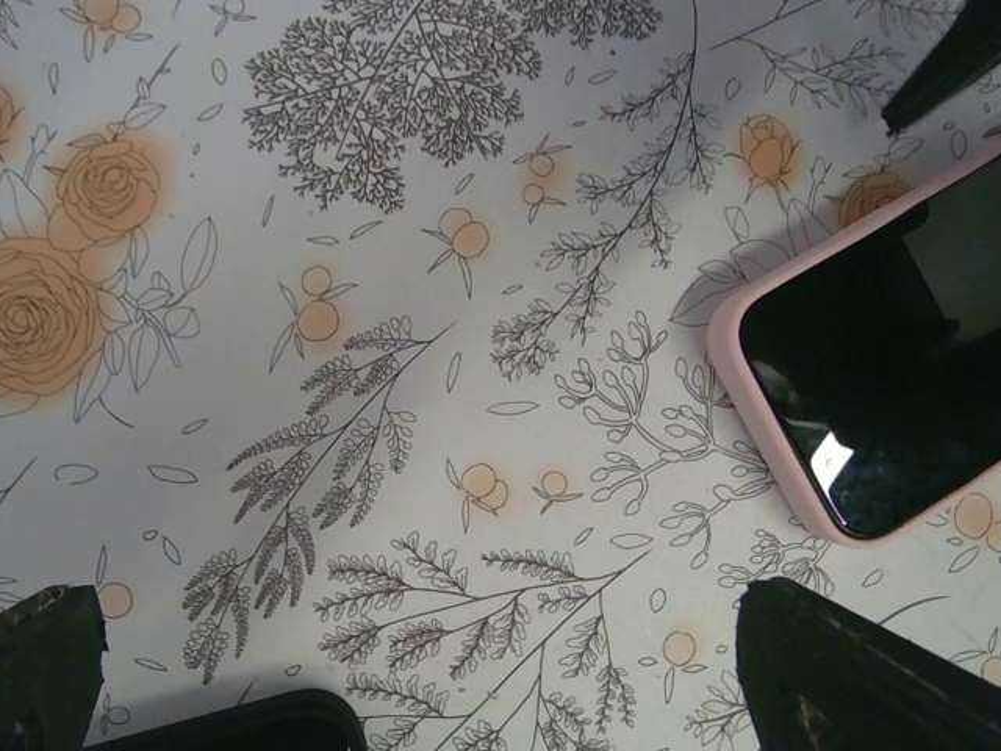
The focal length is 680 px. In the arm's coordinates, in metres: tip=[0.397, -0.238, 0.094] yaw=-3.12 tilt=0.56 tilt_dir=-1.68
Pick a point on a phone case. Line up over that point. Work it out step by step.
Phone case: pixel (729, 335)
Where the gripper would land: (392, 544)
Gap right in the image: about 0.090 m
Gap up in the image: about 0.053 m
Image right, in the arm's axes = (cos(yaw), sin(yaw)) = (cos(-3.12), sin(-3.12)) = (-1.000, -0.022)
Image up, in the arm's axes = (-sin(yaw), cos(yaw)) = (0.022, -1.000)
Move = gap right * image right + gap up * image up = 0.090 * (-1.000, -0.022) + 0.053 * (0.022, -1.000) = (-0.089, -0.055) m
Target = tip + move = (0.397, -0.238) + (-0.089, -0.055) = (0.308, -0.293) m
Distance to move = sqrt((-0.089)^2 + (-0.055)^2) = 0.105 m
Already lined up (within 0.02 m)? 0.105 >= 0.02, so no
